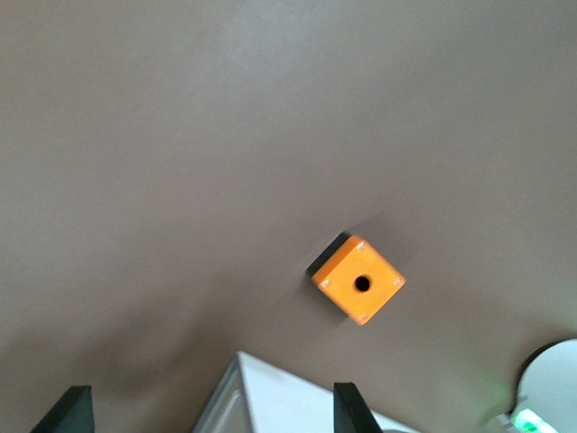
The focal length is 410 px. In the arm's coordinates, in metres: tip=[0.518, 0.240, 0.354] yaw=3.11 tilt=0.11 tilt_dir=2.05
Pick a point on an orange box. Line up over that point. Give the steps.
Orange box: at (349, 272)
Spot straight below the gripper: (212, 229)
Gap right in the image ≈ 0.157 m
Gap up in the image ≈ -0.043 m
Image right, in the arm's axes = (cos(yaw), sin(yaw)) = (cos(3.11), sin(3.11)) = (-1.000, 0.032)
Image up, in the arm's axes = (-sin(yaw), cos(yaw)) = (-0.032, -1.000)
Move = gap right * image right + gap up * image up = 0.157 * (-1.000, 0.032) + (-0.043) * (-0.032, -1.000) = (-0.156, 0.048) m
Target = tip + move = (0.518, 0.240) + (-0.156, 0.048) = (0.362, 0.288) m
Distance to move = sqrt((-0.156)^2 + 0.048^2) = 0.163 m
Lined up before moving (within 0.02 m)? 0.163 >= 0.02, so no
